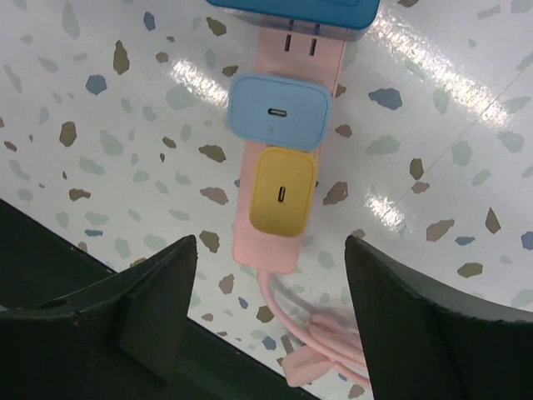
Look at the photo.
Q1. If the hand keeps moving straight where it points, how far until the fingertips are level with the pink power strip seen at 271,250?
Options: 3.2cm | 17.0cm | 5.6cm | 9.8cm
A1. 3.2cm

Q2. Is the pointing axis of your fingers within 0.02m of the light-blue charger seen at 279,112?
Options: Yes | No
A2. No

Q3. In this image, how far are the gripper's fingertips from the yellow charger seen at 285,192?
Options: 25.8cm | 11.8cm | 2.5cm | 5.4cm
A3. 2.5cm

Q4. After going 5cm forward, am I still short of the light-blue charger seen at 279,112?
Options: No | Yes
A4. No

